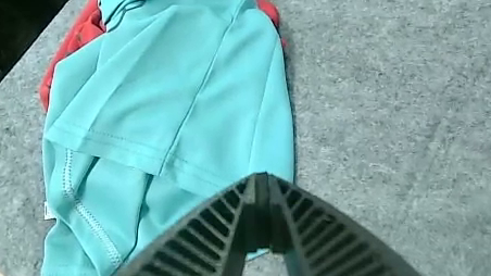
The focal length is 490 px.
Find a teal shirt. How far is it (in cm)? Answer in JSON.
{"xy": [170, 102], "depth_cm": 34.4}
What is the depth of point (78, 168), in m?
0.339
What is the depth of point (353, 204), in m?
0.308
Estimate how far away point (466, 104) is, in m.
0.318
